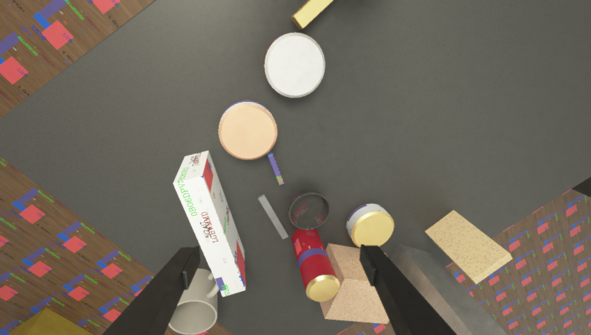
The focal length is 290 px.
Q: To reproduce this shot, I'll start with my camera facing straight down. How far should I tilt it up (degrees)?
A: About 26 degrees
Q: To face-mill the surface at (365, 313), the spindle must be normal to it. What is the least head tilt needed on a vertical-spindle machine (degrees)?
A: About 0 degrees
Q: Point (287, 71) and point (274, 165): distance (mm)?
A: About 149 millimetres
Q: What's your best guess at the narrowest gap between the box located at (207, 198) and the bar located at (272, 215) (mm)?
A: About 53 millimetres
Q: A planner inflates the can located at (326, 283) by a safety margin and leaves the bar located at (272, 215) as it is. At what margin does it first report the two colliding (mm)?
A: About 6 millimetres
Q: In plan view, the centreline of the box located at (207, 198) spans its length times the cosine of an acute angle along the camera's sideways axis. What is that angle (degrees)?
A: About 79 degrees
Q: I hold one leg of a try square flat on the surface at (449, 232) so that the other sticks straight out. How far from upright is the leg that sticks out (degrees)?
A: About 90 degrees
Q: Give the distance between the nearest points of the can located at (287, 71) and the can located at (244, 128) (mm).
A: About 29 millimetres
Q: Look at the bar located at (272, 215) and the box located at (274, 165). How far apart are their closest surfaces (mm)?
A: About 34 millimetres
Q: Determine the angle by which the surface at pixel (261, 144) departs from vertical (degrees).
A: About 90 degrees
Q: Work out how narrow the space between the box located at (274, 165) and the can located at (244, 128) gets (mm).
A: About 7 millimetres
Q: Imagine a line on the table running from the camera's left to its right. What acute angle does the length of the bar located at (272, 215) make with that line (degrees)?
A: About 66 degrees
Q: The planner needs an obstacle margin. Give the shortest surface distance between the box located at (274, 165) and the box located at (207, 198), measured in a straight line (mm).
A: About 87 millimetres
